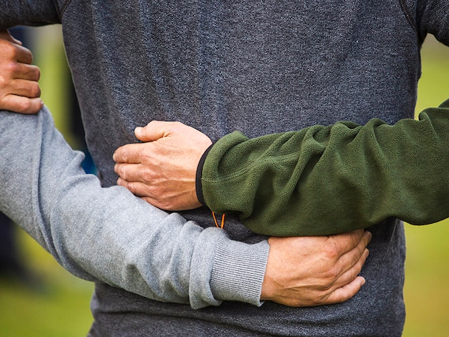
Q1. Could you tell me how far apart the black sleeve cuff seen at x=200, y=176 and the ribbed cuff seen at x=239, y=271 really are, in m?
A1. 0.13 meters

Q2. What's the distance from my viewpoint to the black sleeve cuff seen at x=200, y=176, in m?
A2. 1.22 meters

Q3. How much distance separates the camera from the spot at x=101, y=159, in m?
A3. 1.37 meters

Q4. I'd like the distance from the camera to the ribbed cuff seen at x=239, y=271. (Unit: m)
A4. 1.21 meters

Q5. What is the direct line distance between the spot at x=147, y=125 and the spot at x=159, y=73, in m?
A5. 0.07 meters

